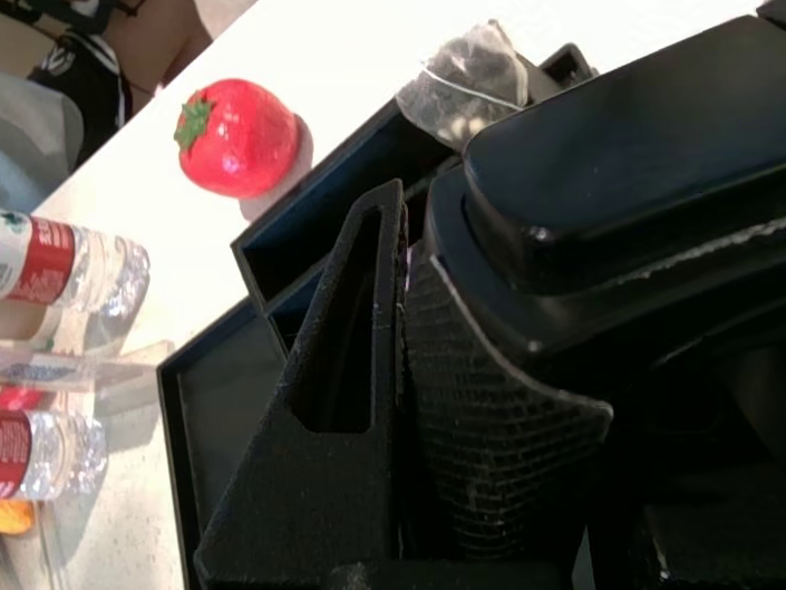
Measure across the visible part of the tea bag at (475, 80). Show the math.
Actual span ~ 4.7 cm
Endpoints: (417, 127), (515, 50)
Span in pixels = sqrt((515 - 417)**2 + (127 - 50)**2) = 125 px
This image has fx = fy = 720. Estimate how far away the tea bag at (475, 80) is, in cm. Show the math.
Depth = focal length * actual span / span in pixels = 720 * 4.7 / 125 = 27.1 cm
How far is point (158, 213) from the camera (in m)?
0.581
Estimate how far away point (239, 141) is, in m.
0.445
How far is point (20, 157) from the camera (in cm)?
96.4
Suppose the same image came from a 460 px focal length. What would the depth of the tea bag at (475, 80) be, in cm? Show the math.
Depth = focal length * actual span / span in pixels = 460 * 4.7 / 125 = 17.3 cm
